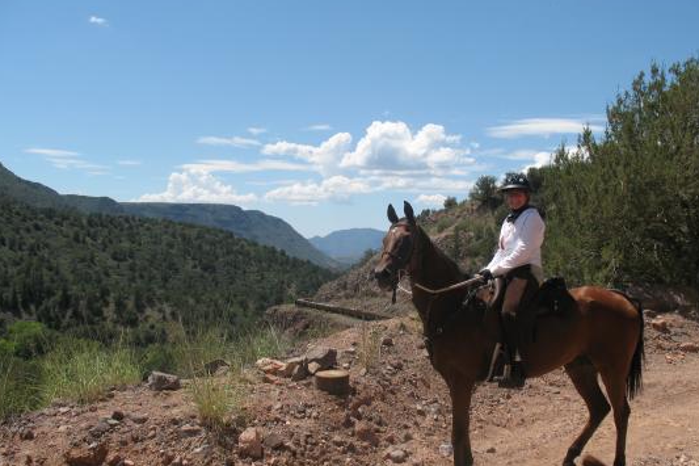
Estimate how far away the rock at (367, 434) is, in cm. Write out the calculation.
Endpoints: (353, 428), (379, 438)
True size ~ 31.4 cm
Apparent size = sqrt((379 - 353)**2 + (438 - 428)**2) = 28 px
Focal length ~ 540 px
Distance from the camera = focal length * true size / apparent size = 540 * 31.4 / 28 = 605.6 cm
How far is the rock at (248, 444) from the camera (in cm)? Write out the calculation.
Endpoints: (251, 427), (251, 458)
True size ~ 31.1 cm
Apparent size = 458 - 427 = 31 px
Distance from the camera = focal length * true size / apparent size = 540 * 31.1 / 31 = 541.7 cm
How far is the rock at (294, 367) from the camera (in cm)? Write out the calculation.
Endpoints: (281, 371), (307, 371)
True size ~ 35.6 cm
Apparent size = 307 - 281 = 26 px
Distance from the camera = focal length * true size / apparent size = 540 * 35.6 / 26 = 739.4 cm
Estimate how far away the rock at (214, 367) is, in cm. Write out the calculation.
Endpoints: (205, 371), (225, 360)
True size ~ 31.5 cm
Apparent size = sqrt((225 - 205)**2 + (371 - 360)**2) = 23 px
Distance from the camera = focal length * true size / apparent size = 540 * 31.5 / 23 = 739.6 cm
